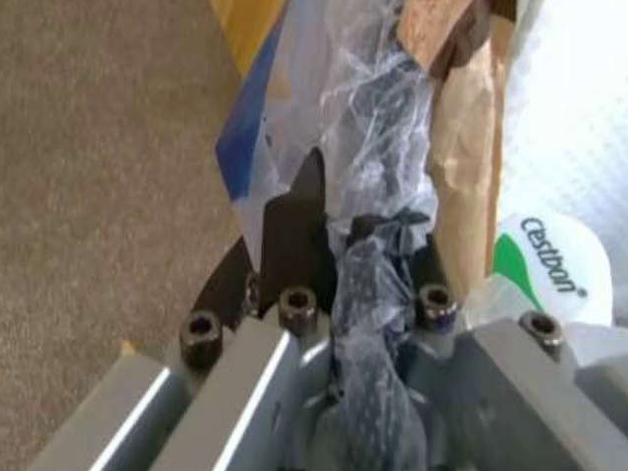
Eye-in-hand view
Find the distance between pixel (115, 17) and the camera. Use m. 0.518
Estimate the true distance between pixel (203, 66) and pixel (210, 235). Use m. 0.167
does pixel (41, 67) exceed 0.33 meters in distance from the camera yes
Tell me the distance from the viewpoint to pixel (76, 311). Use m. 0.389
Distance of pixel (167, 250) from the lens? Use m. 0.443
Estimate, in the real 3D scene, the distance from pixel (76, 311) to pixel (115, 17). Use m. 0.264
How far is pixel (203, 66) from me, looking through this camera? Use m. 0.545
